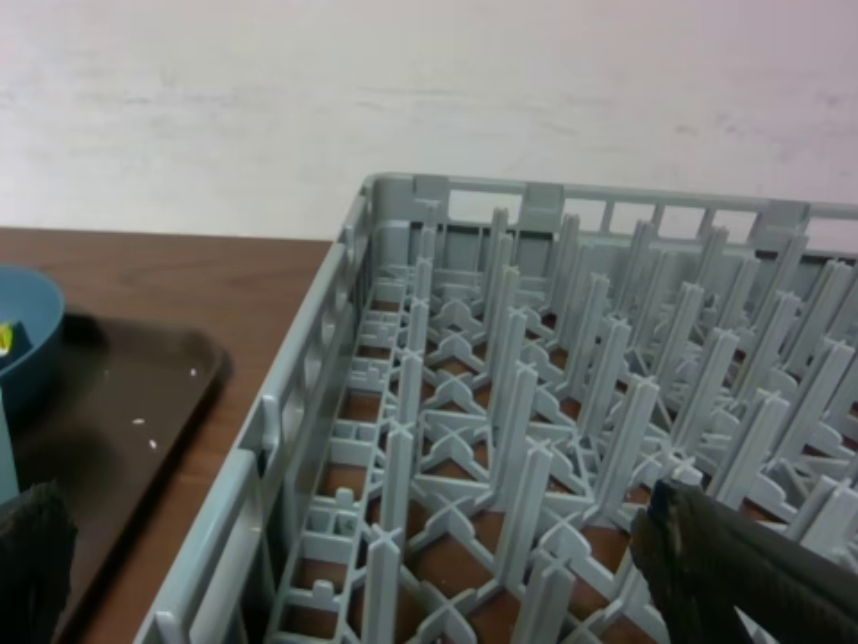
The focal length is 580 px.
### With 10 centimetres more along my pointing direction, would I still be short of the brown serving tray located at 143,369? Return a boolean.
true

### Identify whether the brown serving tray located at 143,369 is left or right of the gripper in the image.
left

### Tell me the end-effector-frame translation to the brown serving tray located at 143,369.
left: 14.7 centimetres; down: 13.3 centimetres; forward: 28.9 centimetres

